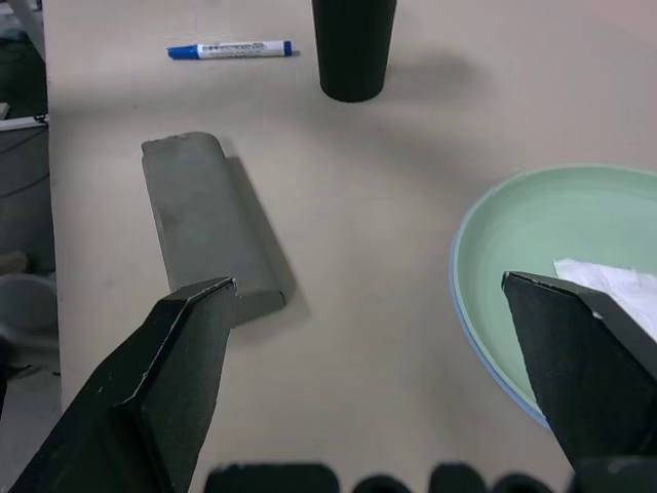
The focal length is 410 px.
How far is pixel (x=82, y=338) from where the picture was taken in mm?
Around 256mm.

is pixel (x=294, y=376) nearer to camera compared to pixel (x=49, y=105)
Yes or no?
Yes.

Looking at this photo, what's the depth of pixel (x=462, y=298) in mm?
Around 228mm.

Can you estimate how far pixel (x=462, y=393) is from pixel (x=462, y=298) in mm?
Around 51mm.

